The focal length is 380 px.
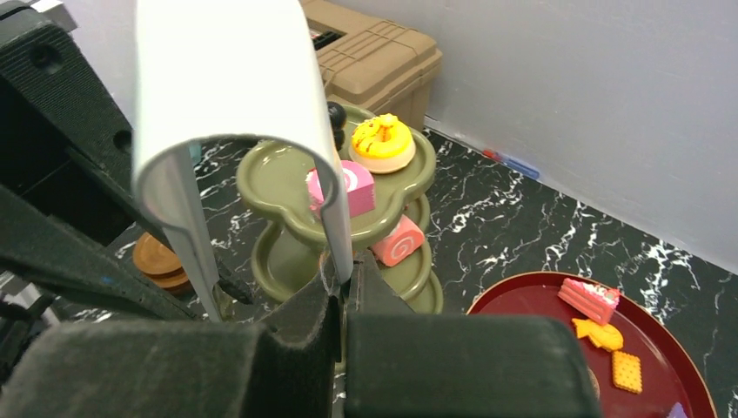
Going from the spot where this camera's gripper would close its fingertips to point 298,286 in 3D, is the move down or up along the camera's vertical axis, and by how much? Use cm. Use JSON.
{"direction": "down", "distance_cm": 6.7}

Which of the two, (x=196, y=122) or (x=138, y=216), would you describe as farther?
(x=138, y=216)

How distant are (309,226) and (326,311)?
0.255 m

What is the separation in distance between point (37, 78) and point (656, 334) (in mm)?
663

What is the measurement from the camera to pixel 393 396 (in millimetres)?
29

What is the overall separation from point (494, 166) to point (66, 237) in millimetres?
716

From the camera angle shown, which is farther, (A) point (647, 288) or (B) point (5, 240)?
(A) point (647, 288)

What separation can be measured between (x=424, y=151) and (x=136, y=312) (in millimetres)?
310

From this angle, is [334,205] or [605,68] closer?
[334,205]

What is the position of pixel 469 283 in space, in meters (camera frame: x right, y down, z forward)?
(0.154, 0.109, 0.583)

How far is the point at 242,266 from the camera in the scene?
0.613 meters

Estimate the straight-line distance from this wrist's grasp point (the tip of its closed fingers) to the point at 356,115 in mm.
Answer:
325

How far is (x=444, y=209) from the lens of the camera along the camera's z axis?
678mm

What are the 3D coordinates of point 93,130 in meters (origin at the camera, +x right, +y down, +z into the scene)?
(-0.096, -0.029, 0.130)

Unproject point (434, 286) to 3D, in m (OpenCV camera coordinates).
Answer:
(0.097, 0.109, 0.564)

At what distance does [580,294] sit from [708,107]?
0.995 feet

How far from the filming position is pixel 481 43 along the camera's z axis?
66.4 centimetres

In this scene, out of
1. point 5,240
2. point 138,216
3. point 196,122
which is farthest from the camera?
point 138,216

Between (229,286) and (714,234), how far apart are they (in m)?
0.727

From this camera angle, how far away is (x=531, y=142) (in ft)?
2.315

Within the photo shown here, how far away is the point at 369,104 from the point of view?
56.9cm

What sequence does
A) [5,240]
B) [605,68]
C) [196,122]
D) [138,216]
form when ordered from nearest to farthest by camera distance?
[196,122] → [5,240] → [138,216] → [605,68]

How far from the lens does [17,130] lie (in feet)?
0.415

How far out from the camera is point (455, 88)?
0.754 meters

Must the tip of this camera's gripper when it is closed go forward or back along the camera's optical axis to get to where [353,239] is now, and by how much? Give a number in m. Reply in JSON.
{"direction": "forward", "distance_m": 0.178}

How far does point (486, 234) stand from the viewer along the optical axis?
25.18 inches

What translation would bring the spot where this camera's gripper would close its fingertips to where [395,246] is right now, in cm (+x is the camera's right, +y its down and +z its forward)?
(3.7, 2.1, 28.3)
